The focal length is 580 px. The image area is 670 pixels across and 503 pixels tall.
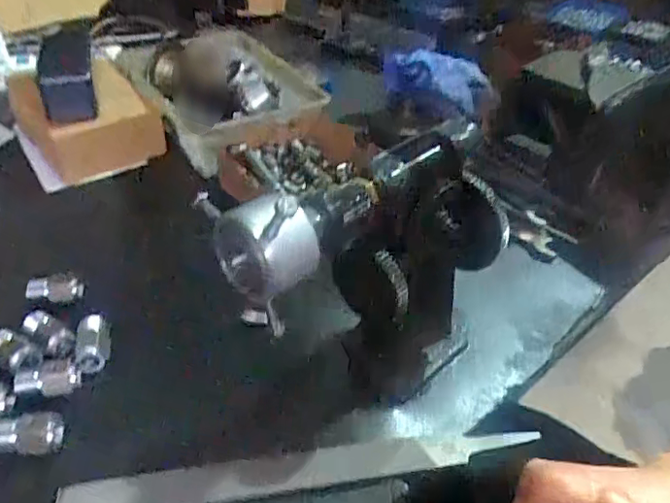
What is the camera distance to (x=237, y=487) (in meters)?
0.35

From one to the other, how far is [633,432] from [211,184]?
924 mm

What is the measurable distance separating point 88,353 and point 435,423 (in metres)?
0.25

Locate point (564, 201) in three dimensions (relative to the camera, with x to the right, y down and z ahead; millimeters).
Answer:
(244, -53, 615)

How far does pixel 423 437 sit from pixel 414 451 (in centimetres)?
1.5

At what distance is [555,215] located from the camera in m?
0.60

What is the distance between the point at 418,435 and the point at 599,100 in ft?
1.31

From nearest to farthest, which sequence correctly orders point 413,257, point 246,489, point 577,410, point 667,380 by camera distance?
point 246,489, point 413,257, point 577,410, point 667,380

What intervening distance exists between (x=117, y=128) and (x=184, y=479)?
37.9cm

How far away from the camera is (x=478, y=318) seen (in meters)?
0.49

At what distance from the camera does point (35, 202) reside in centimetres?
66.9

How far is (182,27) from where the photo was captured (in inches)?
36.10

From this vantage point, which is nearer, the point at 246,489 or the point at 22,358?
the point at 246,489

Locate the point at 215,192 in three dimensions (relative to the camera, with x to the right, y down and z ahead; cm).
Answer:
(-12.6, -6.2, 60.6)

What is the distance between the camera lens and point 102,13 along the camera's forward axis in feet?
3.44

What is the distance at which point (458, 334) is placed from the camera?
1.542ft

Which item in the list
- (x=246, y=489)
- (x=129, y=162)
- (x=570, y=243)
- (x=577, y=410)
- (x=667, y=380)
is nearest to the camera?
(x=246, y=489)

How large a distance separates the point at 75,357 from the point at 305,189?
0.28m

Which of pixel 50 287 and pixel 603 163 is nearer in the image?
pixel 50 287

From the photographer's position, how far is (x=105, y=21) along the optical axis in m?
1.05

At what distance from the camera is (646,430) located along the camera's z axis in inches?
42.75

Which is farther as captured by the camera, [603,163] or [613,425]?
[613,425]

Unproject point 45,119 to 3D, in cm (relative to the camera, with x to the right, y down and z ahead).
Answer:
(-30.3, -13.7, 60.4)
